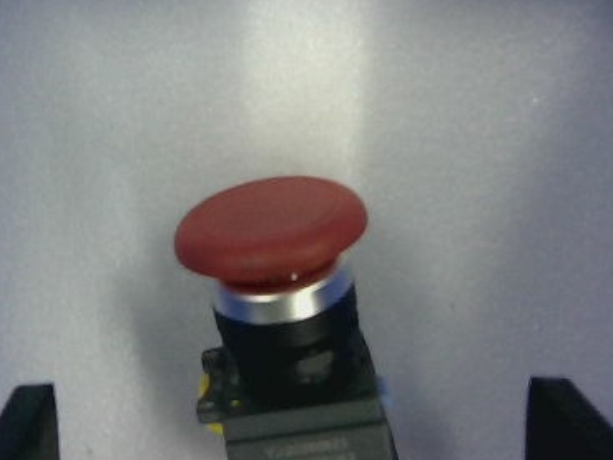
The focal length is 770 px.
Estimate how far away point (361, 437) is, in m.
0.156
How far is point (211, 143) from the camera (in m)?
0.175
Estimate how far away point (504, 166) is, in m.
0.174
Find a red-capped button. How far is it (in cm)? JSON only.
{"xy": [273, 233], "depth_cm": 15.7}
